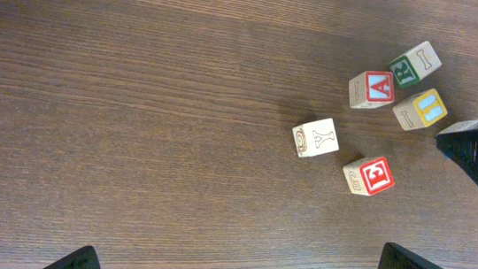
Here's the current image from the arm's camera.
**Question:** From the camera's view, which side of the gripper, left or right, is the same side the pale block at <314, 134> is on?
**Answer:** right

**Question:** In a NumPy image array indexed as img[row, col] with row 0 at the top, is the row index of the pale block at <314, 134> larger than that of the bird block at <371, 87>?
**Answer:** yes

